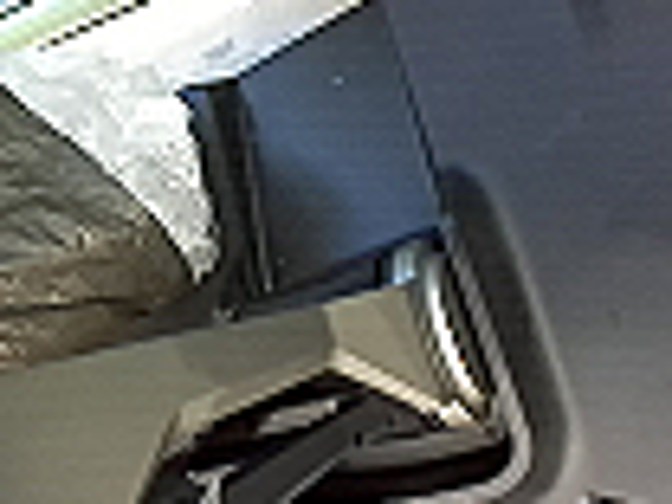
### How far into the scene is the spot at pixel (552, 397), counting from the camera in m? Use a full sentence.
Looking through the camera, the spot at pixel (552, 397) is about 0.382m away.

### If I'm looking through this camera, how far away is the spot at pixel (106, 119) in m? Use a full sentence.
Judging by eye, the spot at pixel (106, 119) is 0.422m from the camera.

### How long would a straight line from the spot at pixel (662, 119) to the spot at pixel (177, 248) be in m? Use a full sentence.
The 3D distance between the spot at pixel (662, 119) and the spot at pixel (177, 248) comes to 0.333m.

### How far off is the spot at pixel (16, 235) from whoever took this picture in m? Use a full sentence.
The range from the camera to the spot at pixel (16, 235) is 0.369m.

